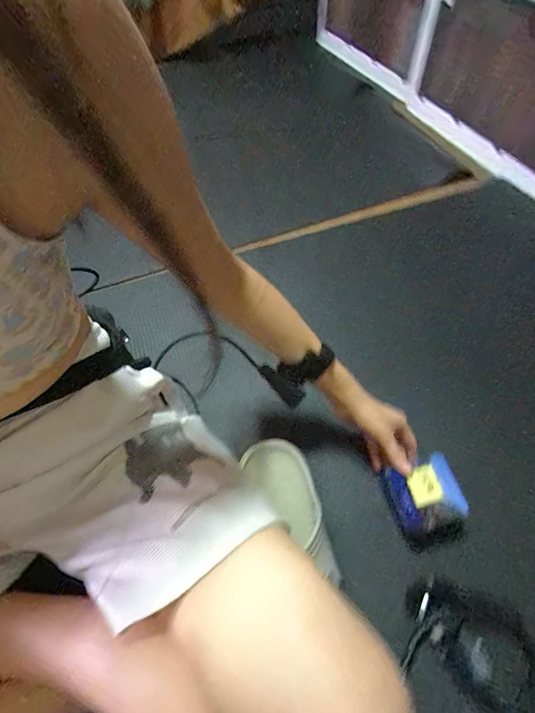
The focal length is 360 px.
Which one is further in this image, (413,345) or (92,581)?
(413,345)

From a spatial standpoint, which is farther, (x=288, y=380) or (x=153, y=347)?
(x=153, y=347)

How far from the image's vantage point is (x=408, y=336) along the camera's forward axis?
100.7cm

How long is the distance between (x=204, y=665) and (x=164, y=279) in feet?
1.339

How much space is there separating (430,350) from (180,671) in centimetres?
95.1

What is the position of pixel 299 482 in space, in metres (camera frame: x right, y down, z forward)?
(0.044, 0.174, 0.491)

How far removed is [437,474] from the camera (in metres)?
0.470

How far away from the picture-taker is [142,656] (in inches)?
11.70

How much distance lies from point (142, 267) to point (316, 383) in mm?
288

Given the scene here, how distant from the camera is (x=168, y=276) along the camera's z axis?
1.553 ft

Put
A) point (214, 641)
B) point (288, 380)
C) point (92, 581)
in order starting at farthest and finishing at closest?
point (288, 380) > point (92, 581) > point (214, 641)

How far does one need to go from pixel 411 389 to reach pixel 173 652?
0.915 m

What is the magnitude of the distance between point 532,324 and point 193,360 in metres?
0.805

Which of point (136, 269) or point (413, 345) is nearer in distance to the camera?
point (136, 269)

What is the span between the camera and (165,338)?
532 mm

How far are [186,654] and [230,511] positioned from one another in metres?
0.106

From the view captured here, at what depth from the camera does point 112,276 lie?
1.657 feet

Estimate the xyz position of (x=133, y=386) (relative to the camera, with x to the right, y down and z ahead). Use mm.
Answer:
(-161, 36, 426)

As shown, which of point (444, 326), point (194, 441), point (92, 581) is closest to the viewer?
point (92, 581)

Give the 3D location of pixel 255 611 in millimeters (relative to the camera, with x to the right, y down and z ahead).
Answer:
(-9, 196, 273)

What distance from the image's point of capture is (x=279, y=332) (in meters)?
0.456

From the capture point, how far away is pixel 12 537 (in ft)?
1.260

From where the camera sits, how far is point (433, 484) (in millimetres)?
463
